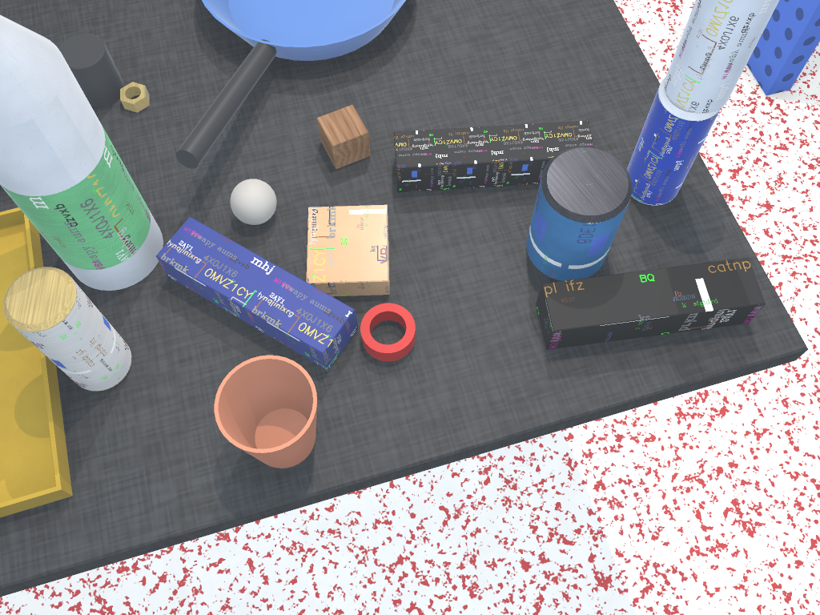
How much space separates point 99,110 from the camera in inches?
32.70

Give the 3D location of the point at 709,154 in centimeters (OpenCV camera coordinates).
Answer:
(63.4, -32.5, 170.5)

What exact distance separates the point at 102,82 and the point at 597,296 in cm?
52.9

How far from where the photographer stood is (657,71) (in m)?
1.80

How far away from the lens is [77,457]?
2.202ft

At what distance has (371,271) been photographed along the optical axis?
713 millimetres

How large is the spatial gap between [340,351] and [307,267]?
0.266ft

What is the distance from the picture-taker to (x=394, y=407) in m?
0.69

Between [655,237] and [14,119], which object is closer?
[14,119]

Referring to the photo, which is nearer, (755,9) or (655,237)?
(755,9)

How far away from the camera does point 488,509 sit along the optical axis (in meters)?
1.39

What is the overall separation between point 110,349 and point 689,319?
0.49 metres

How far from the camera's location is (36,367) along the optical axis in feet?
2.31

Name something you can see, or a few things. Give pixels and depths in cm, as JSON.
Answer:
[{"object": "nut", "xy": [132, 92], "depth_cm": 83.3}, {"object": "block", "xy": [343, 136], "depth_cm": 76.5}]

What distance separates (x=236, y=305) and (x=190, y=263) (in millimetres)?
58

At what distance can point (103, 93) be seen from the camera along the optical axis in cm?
81.6

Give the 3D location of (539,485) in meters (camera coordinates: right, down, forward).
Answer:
(0.226, 0.311, 1.404)

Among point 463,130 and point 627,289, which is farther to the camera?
point 463,130
